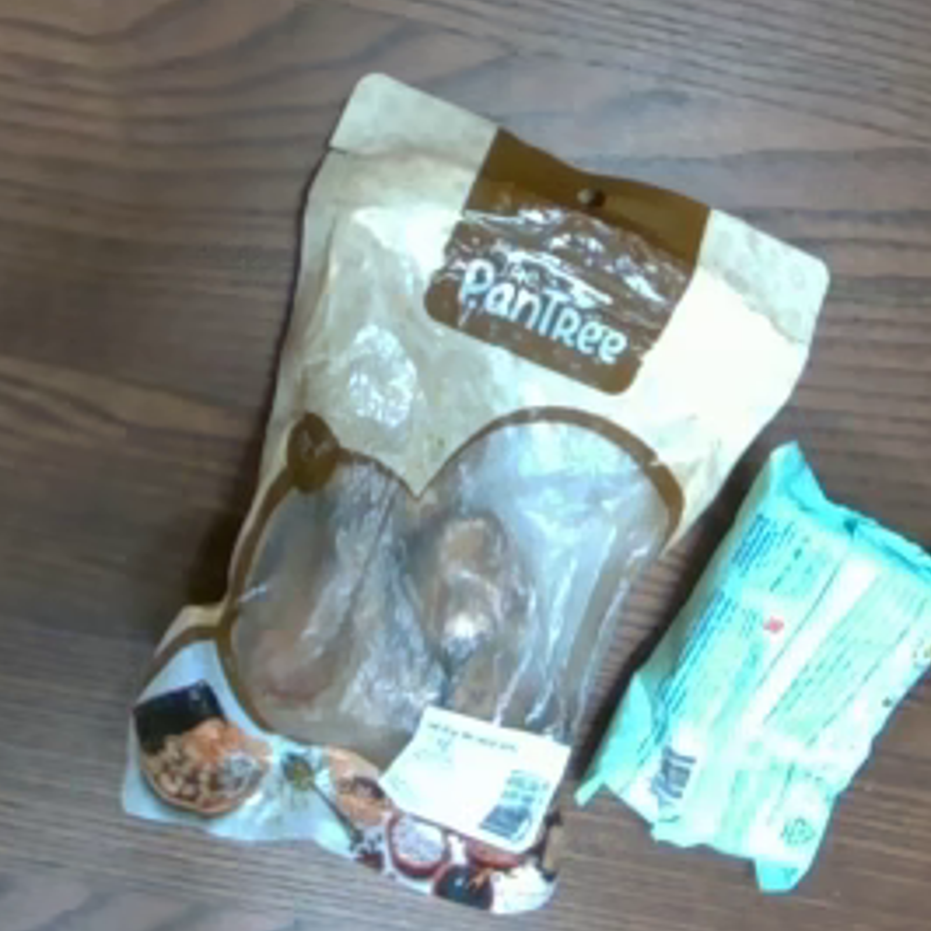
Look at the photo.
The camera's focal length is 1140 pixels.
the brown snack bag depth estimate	33.7 centimetres
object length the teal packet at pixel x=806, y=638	11.6 centimetres
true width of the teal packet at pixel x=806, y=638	7.1 centimetres
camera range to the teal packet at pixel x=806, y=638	33.9 centimetres
